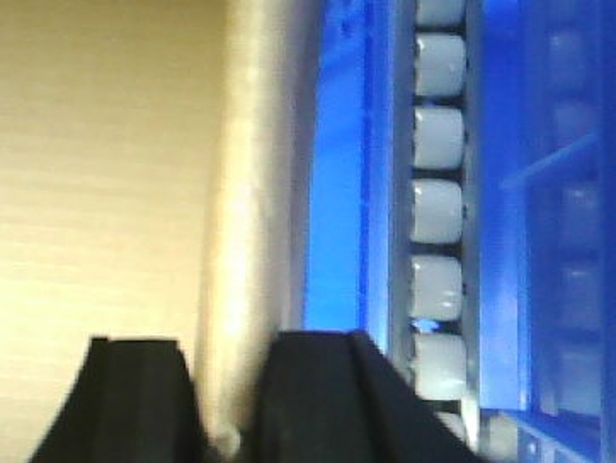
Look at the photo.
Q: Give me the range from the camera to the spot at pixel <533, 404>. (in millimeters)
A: 344 millimeters, roughly.
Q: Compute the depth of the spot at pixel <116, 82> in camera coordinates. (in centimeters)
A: Looks like 32.6 centimeters.
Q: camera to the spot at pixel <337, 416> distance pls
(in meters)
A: Estimated at 0.094 meters.
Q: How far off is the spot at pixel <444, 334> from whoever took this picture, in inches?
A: About 15.5 inches.
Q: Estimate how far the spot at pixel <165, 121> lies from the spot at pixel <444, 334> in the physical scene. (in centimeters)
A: That's roughly 16.0 centimeters.
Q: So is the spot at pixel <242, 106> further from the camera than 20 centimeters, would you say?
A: no
